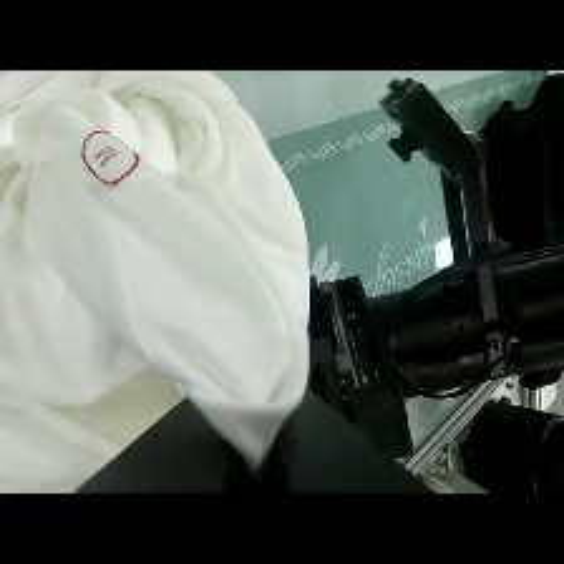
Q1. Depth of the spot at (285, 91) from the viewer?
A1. 40.5 cm

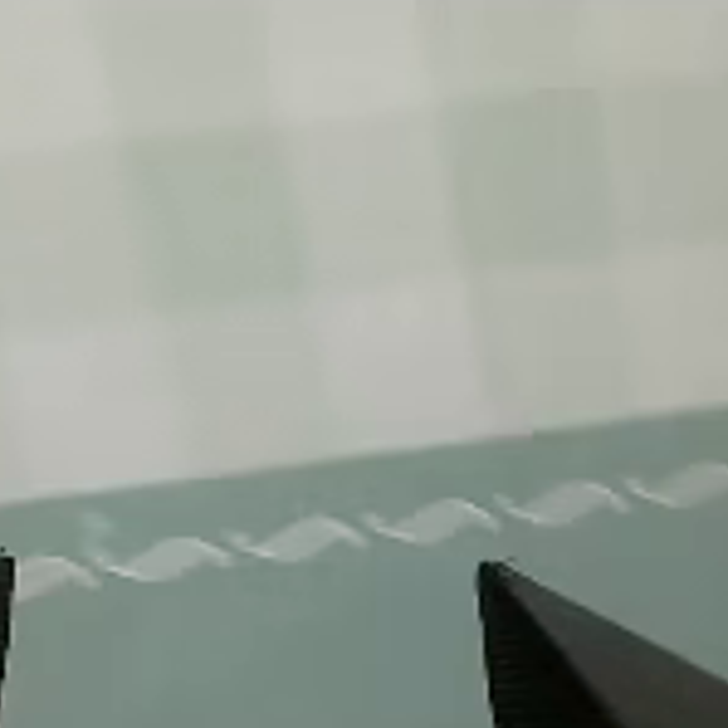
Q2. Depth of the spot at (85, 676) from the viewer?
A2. 28.5 cm

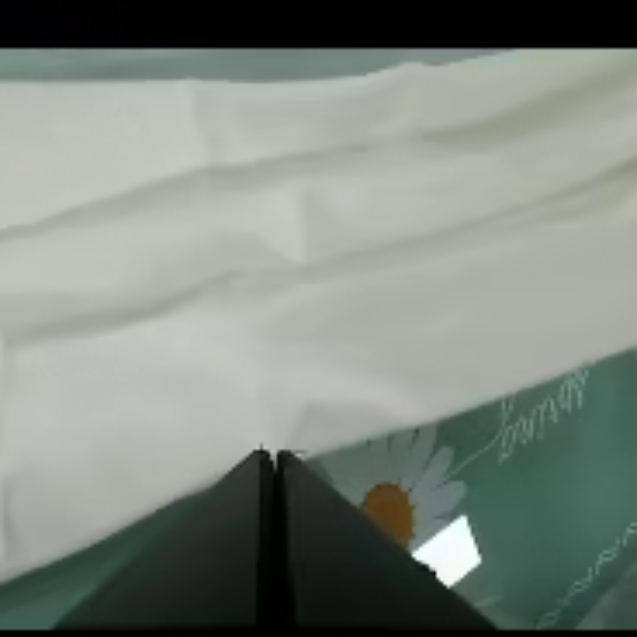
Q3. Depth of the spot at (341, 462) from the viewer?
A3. 40.0 cm

